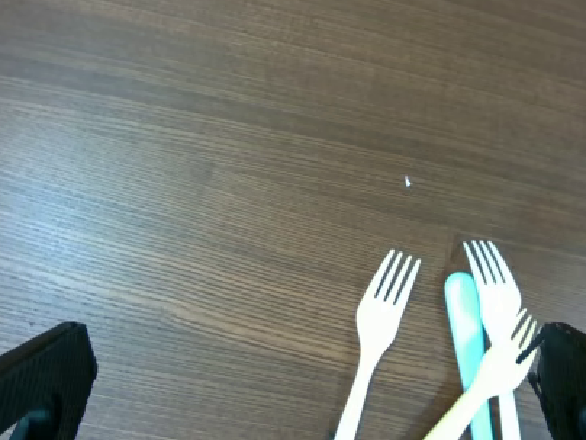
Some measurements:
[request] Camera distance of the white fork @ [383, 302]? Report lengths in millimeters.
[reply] 289 millimeters.
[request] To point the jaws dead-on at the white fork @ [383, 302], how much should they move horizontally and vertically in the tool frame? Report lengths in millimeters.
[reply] Right 41 millimeters / down 123 millimeters.
